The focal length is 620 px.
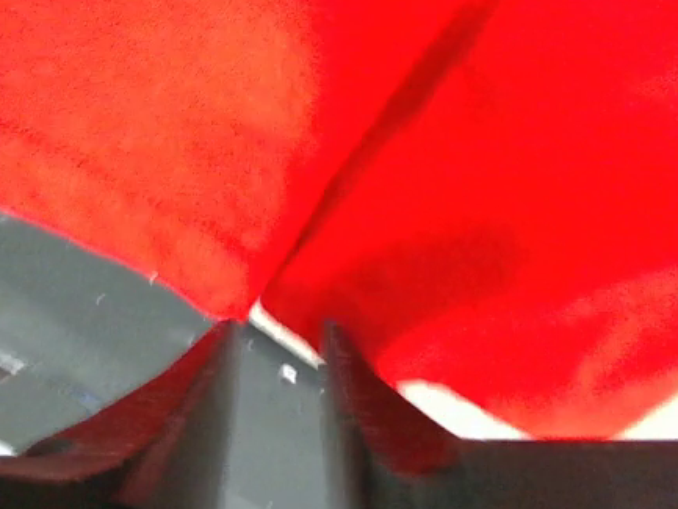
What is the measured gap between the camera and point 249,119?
13.3 cm

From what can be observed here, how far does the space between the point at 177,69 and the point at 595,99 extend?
8.4 cm

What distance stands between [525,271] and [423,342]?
31 millimetres

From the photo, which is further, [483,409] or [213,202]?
[483,409]

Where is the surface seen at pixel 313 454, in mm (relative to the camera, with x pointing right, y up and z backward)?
(-9, -69, -211)

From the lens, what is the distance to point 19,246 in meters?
0.165

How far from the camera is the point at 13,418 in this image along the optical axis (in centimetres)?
21.3

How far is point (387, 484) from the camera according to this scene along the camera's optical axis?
0.041 meters

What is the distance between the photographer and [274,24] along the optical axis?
11.9 cm

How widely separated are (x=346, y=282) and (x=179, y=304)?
53mm

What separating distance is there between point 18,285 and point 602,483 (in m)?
0.177

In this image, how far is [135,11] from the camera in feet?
0.395

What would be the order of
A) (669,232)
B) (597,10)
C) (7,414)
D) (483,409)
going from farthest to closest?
(7,414) > (483,409) > (669,232) > (597,10)

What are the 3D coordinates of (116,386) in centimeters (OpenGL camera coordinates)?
(-7.3, -4.3, -19.7)

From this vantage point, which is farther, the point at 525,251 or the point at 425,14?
the point at 525,251

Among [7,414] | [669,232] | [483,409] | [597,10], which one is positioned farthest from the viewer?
[7,414]

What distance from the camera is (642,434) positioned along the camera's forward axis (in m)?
0.185

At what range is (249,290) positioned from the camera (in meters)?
0.158

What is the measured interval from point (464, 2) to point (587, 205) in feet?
0.171

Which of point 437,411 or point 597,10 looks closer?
point 597,10

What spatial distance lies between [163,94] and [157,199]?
0.027 metres

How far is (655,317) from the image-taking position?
15.3 cm

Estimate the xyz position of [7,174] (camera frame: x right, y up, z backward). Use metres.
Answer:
(-0.081, 0.020, -0.145)
